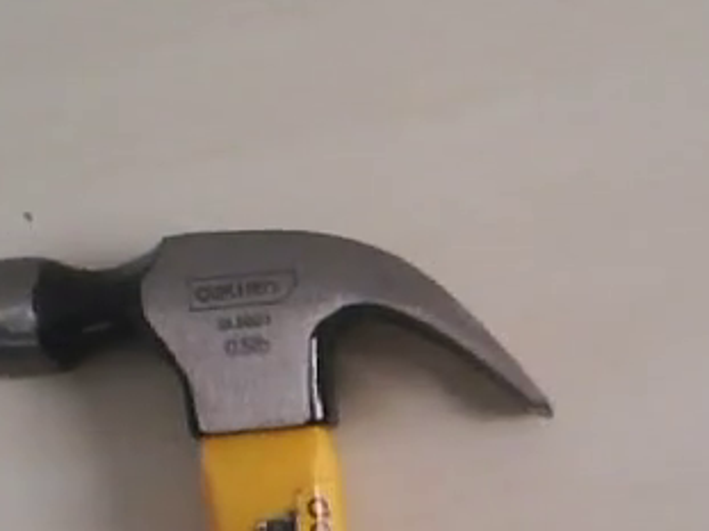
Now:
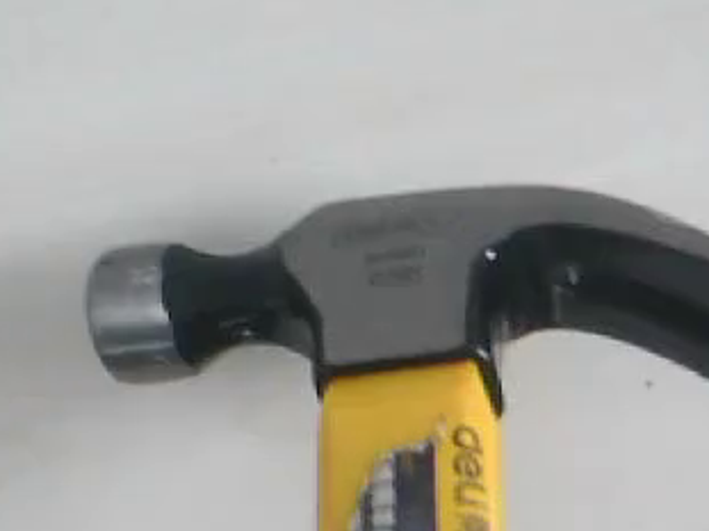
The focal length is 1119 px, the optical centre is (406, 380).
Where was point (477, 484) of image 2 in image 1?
moved
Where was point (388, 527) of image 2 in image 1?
moved
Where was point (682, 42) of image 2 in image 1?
[544, 326]
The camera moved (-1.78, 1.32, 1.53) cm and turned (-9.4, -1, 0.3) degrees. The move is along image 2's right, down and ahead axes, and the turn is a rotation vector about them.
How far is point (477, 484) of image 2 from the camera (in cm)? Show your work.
Match in image 1: it moved, so can't triangulate
Estimated depth ≈ 10.7 cm
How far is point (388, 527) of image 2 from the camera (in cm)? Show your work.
Match in image 1: it moved, so can't triangulate
Estimated depth ≈ 10.3 cm
